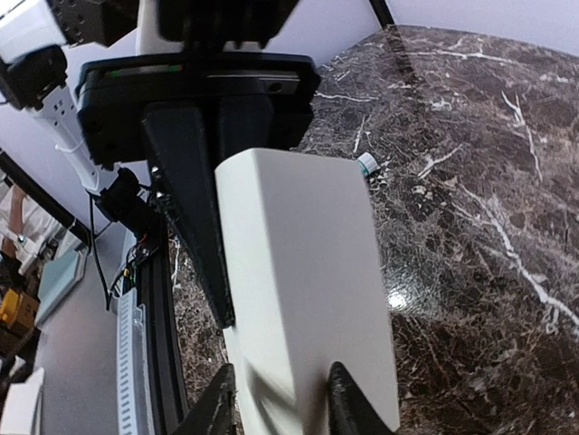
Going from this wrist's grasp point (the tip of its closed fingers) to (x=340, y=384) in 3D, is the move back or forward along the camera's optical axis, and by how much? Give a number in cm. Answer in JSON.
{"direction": "back", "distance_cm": 1.7}

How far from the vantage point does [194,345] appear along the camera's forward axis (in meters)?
0.331

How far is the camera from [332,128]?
47.2 cm

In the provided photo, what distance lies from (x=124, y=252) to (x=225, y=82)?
581 mm

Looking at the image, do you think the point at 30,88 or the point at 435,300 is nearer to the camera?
the point at 435,300

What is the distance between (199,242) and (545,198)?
297 mm

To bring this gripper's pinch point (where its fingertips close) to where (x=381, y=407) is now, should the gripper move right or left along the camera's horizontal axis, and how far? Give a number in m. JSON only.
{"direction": "right", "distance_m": 0.035}

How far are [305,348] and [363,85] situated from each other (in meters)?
0.536

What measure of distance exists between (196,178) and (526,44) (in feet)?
1.900

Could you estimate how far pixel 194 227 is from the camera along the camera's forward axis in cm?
9.6

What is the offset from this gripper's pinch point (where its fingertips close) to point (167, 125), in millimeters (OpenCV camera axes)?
(-38, -83, 2)

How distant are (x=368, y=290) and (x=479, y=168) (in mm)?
266

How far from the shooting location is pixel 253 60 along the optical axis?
11.2cm

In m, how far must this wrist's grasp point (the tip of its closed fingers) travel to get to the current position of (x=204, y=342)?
0.264

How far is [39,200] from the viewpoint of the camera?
63.6cm

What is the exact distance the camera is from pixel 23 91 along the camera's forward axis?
0.271 metres

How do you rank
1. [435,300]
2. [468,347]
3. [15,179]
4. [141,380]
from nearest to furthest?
[468,347], [435,300], [141,380], [15,179]

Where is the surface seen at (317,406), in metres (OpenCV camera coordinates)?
(0.011, 0.055, 0.080)

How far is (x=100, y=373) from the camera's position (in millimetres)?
379

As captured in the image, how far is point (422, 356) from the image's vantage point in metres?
0.204

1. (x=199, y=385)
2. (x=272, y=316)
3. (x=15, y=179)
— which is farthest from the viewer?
(x=15, y=179)

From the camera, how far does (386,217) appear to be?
0.308 meters

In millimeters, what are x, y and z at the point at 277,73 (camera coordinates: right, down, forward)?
(-2, -60, 120)

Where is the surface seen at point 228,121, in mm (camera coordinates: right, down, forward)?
(-18, -33, 103)

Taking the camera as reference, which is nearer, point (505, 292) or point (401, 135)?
point (505, 292)

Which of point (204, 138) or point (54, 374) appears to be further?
point (54, 374)
